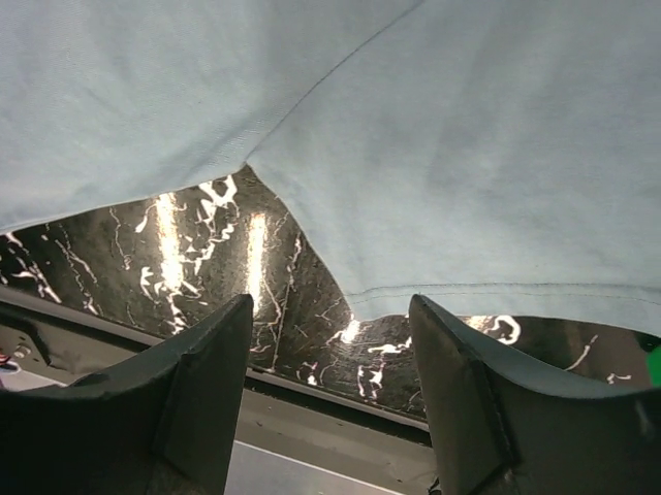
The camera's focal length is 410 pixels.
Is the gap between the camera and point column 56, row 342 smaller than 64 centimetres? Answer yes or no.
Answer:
yes
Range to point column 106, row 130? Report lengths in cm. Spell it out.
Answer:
twenty-one centimetres
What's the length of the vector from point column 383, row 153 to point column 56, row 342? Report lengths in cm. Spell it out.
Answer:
thirty-eight centimetres
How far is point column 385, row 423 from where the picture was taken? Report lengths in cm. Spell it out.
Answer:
thirty-five centimetres
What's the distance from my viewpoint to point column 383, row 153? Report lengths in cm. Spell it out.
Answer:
eighteen centimetres
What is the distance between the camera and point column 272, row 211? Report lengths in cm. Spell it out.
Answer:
twenty-two centimetres
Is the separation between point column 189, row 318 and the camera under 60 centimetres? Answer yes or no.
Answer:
yes
